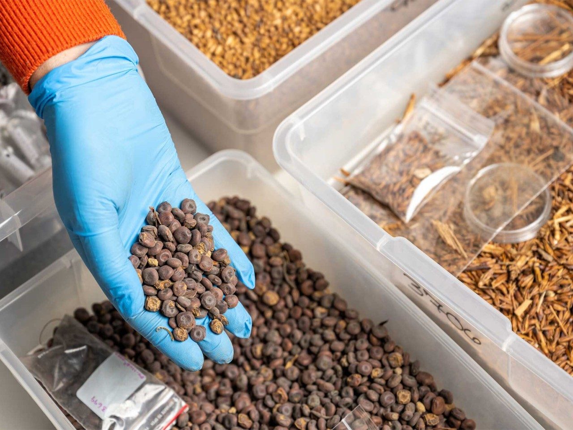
longest dimension the white label on bag at (110,384)
Answer in meters. Tell me briefly.
Measured end to end, the white label on bag at (110,384) is approximately 0.037 m.
Teleop here, how wide is the blue nitrile glove so I can set the jaws, in meters? Tell me briefly.
A gripper closing on the blue nitrile glove needs an opening of about 0.087 m.
How wide should I open the fingers to get around the round plastic lid at (507,203), in meters? Tell me briefly.
The width of the round plastic lid at (507,203) is 0.057 m.
What gripper opening do I need for the pile of seeds at (184,270), in meters? Tell me briefly.
The real width of the pile of seeds at (184,270) is roughly 0.051 m.
I'd like the real length of the pile of seeds at (184,270), please. Answer in meters. Tell me briefly.
The estimate for the length of the pile of seeds at (184,270) is 0.079 m.
